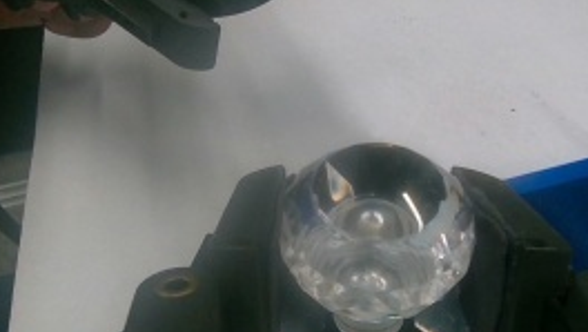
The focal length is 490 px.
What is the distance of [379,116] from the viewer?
0.26m

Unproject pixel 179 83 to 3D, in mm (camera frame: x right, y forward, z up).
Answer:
(-66, 290, 48)

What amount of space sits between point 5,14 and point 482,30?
0.28m

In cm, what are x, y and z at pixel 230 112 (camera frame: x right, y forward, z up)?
(-3.3, 26.6, 2.8)

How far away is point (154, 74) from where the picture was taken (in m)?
0.30

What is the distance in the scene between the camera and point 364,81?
283mm

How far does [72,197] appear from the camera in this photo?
22.3 centimetres

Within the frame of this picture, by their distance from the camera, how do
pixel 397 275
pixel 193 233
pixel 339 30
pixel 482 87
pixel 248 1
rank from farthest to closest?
pixel 339 30, pixel 482 87, pixel 193 233, pixel 248 1, pixel 397 275

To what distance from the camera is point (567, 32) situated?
0.32 metres

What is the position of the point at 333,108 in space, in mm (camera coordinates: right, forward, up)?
(22, 264, 31)

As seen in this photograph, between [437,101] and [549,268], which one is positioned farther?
[437,101]

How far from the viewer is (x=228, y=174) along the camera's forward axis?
228 millimetres

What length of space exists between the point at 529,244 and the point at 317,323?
0.141 ft

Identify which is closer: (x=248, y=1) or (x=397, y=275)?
(x=397, y=275)

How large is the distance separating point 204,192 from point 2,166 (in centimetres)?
120.8

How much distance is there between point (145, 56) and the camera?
0.32 meters

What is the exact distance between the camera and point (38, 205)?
8.66 inches

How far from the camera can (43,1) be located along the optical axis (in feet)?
0.56

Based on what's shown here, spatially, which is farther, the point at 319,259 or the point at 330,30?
the point at 330,30

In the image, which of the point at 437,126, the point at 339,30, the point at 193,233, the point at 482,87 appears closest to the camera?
the point at 193,233

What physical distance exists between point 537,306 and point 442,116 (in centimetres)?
19.2

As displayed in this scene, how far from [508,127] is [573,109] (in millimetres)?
42

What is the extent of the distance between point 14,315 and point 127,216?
0.180 feet
